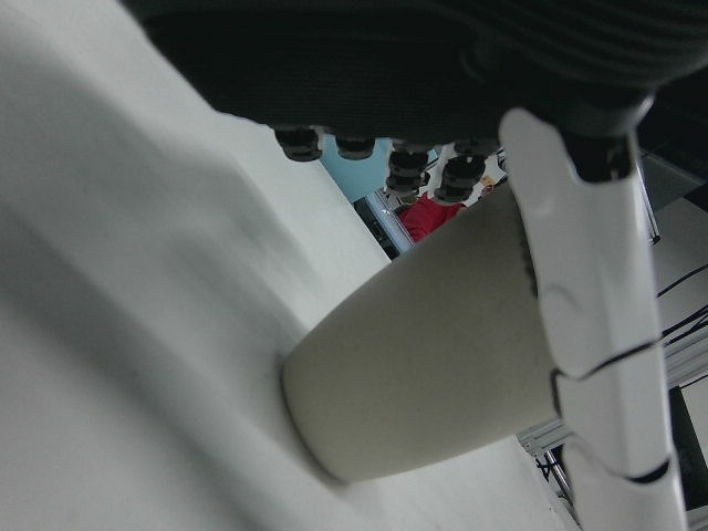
Point 107,381 lies at roughly 0.110 metres from the camera.
The camera is separated from point 571,39 by 0.061 metres.
Of the pair point 202,175 and point 144,204, the one farther out is point 202,175.
Measured from the camera, point 412,110 is 0.086 metres away.
Point 99,113 appears at a camera distance of 0.173 metres.
Point 96,143 is at a depth of 0.160 metres.
